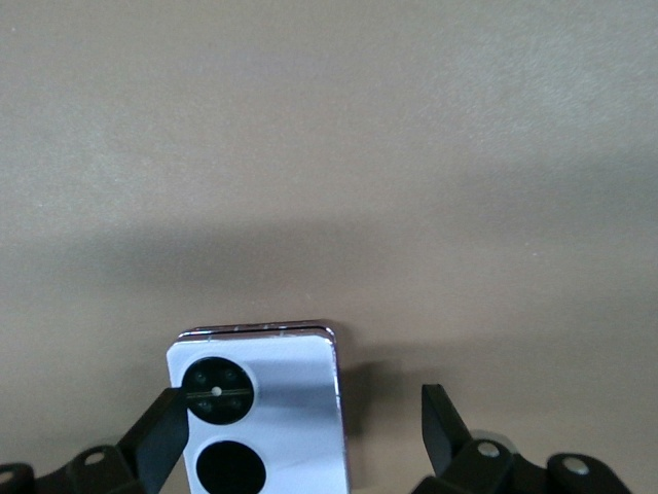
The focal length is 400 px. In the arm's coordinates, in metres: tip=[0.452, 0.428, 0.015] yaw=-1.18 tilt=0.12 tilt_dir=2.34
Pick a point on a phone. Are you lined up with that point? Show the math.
Phone: at (259, 383)
Going straight down, the gripper lands at: (306, 391)
Gap right in the picture ≈ -0.019 m
Gap up in the picture ≈ 0.003 m
Picture right, in the arm's axes = (cos(yaw), sin(yaw)) = (cos(-1.18), sin(-1.18)) = (0.381, -0.925)
Picture up, in the arm's axes = (-sin(yaw), cos(yaw)) = (0.925, 0.381)
Move = gap right × picture right + gap up × picture up = -0.019 × (0.381, -0.925) + 0.003 × (0.925, 0.381) = (-0.004, 0.019) m
Target = tip + move = (0.452, 0.428) + (-0.004, 0.019) = (0.448, 0.447) m
Length of the move = √((-0.004)² + 0.019²) = 0.019 m
Lined up (within 0.02 m)? 0.019 < 0.02, so yes
